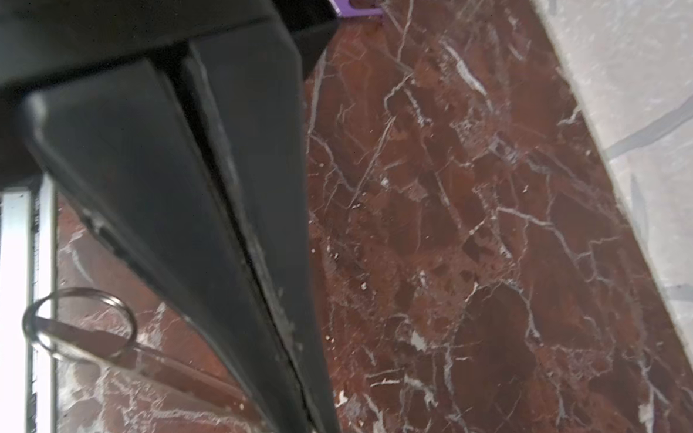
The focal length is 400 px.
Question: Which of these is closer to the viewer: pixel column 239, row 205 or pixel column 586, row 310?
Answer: Pixel column 239, row 205.

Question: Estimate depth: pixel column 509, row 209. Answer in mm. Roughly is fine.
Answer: Roughly 531 millimetres.

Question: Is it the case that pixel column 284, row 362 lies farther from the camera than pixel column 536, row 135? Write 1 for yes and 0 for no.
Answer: 0

